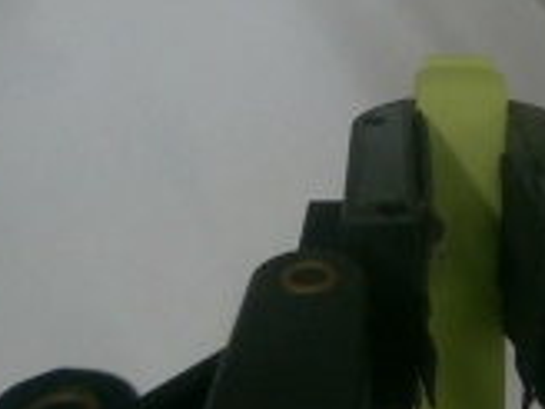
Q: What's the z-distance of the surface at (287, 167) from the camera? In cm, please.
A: 22.4 cm
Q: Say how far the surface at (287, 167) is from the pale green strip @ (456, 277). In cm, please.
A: 14.2 cm
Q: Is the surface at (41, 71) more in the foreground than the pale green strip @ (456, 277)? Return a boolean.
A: false
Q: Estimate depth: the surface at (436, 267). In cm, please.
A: 8.5 cm
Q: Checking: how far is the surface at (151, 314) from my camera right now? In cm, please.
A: 22.4 cm
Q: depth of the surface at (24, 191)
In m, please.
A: 0.233 m
